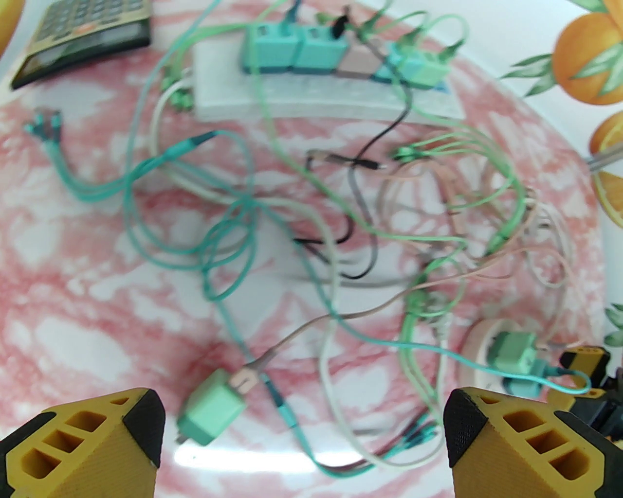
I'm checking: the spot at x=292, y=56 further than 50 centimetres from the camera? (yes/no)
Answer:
No
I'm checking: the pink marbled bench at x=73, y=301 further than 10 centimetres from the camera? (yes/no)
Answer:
Yes
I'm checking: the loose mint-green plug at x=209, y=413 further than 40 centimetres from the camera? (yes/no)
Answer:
No
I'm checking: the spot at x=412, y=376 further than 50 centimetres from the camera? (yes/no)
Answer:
No
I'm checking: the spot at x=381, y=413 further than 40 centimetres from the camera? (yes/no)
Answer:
No
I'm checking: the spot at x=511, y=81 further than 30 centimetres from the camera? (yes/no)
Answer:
Yes
